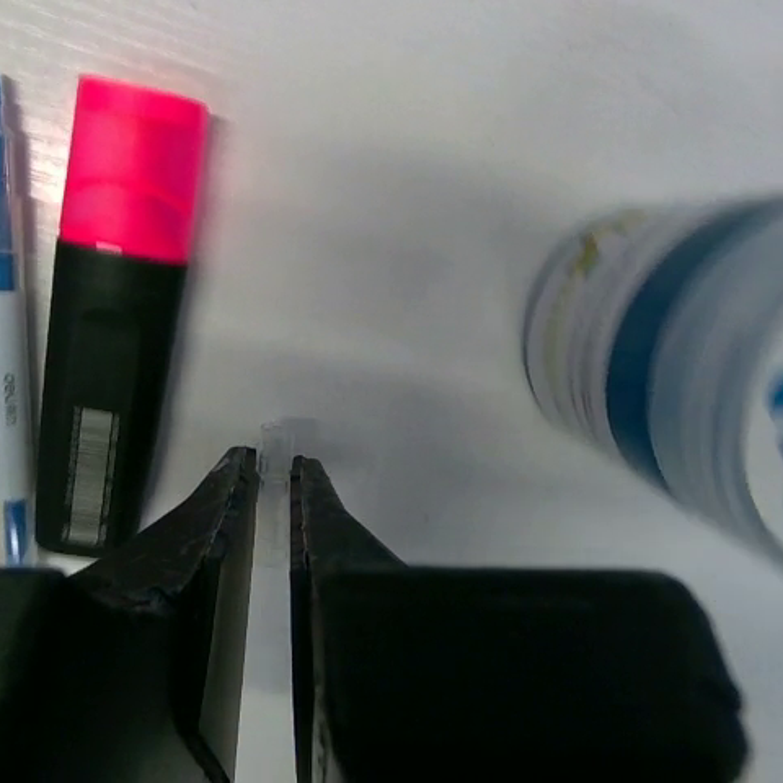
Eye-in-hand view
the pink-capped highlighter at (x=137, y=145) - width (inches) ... 1
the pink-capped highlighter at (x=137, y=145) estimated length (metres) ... 0.10
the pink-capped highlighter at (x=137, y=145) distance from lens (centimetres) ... 13
